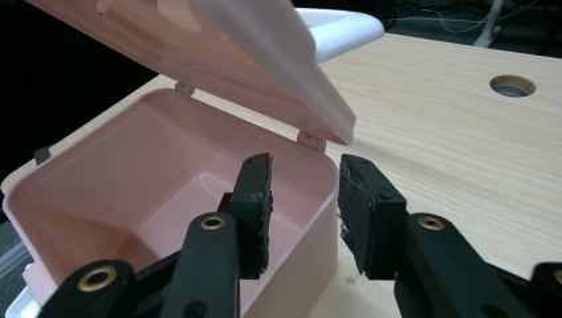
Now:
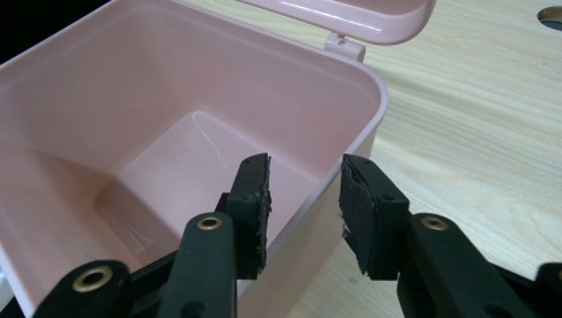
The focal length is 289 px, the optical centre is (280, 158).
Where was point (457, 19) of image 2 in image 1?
[424, 86]
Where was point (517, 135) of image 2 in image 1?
[474, 189]
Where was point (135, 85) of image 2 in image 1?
[154, 156]
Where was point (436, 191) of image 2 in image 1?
hidden
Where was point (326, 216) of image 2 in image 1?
[302, 268]
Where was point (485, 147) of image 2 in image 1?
[448, 200]
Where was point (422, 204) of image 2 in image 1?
hidden
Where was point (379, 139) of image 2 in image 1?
hidden
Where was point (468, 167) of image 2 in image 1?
hidden
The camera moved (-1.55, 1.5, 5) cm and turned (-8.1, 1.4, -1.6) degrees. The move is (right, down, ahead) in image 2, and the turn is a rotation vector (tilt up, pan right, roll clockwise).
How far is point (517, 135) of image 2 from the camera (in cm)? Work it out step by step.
In image 1: (474, 189)
Lens distortion: small
Corrected for the turn = (474, 189) rotated by (8.1, -1.4, 1.6) degrees = (462, 153)
Parallax in x = 462 - 517 = -55 px
Pixels from centre = 462 - 280 = 182 px
Depth = (focal length * move right - pixels from centre * move ahead) / parallax = (289 * (-1.55) - 182 * 5) / (-55) = (-447.95 - 910) / (-55) = -1357.95 / (-55) = 24.7 cm
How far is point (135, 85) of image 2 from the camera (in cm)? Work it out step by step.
In image 1: (154, 156)
Lens distortion: small
Corrected for the turn = (154, 156) rotated by (8.1, -1.4, 1.6) degrees = (145, 111)
Parallax in y = 111 - 85 = 26 px
Pixels from centre = 111 - 158 = -47 px
Depth = (focal length * move down - pixels from centre * move ahead) / parallax = (289 * 1.5 - (-47) * 5) / 26 = (433.5 - (-235)) / 26 = 668.5 / 26 = 25.7 cm
